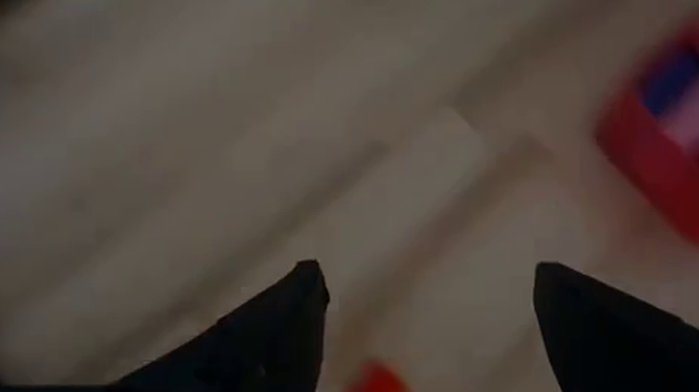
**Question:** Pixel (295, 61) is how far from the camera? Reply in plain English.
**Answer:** It's 0.326 metres away.

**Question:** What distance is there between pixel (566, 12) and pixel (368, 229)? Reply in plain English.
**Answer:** ~0.201 metres

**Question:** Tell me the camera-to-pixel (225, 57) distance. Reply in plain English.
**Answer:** Depth: 0.328 metres.

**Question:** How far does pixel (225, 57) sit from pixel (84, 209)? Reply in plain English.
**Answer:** The distance is about 0.128 metres.

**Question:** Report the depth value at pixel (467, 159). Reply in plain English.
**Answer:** Its depth is about 0.307 metres.

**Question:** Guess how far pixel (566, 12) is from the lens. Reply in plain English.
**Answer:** Around 0.325 metres.

